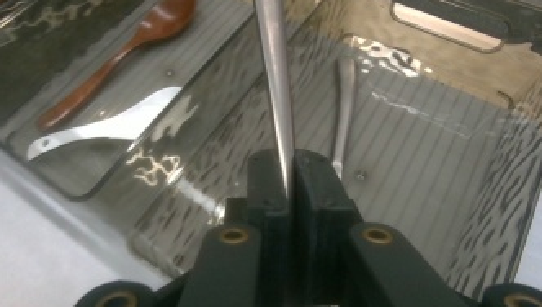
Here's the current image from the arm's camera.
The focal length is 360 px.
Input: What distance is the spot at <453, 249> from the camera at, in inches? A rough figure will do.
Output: 9 inches
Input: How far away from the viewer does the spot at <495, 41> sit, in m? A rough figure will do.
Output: 0.27 metres
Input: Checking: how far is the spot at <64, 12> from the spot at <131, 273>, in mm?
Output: 220 millimetres
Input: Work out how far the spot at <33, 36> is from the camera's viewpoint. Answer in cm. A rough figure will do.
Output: 27 centimetres
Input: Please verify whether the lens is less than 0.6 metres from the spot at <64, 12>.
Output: Yes
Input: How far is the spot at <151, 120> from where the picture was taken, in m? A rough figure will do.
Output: 0.27 metres
